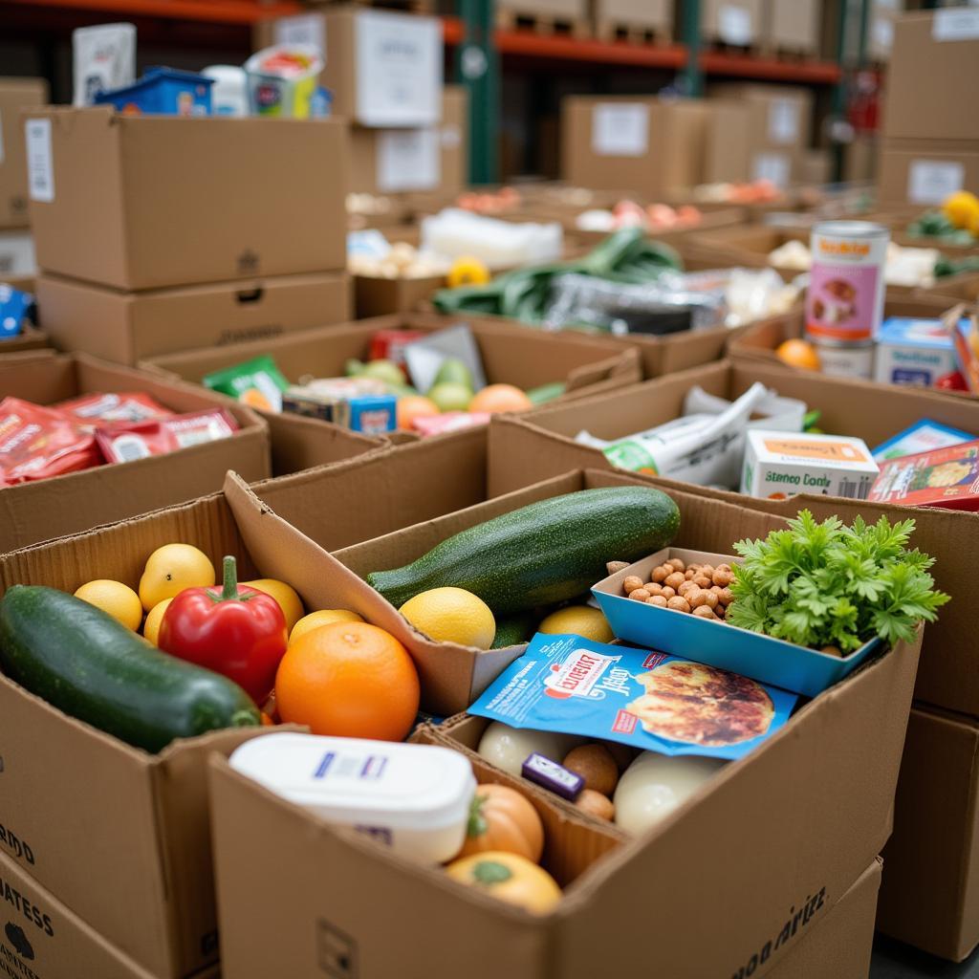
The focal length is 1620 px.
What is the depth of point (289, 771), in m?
0.898
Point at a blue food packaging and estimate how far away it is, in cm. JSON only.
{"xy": [634, 697], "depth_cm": 103.2}
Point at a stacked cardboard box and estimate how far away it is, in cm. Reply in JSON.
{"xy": [184, 228], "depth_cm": 156.5}
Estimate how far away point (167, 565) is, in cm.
115.0
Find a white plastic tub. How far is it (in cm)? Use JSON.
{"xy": [370, 786], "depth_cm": 88.5}
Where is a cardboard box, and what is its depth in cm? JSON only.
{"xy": [490, 340], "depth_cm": 181.0}
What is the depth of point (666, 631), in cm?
107.5
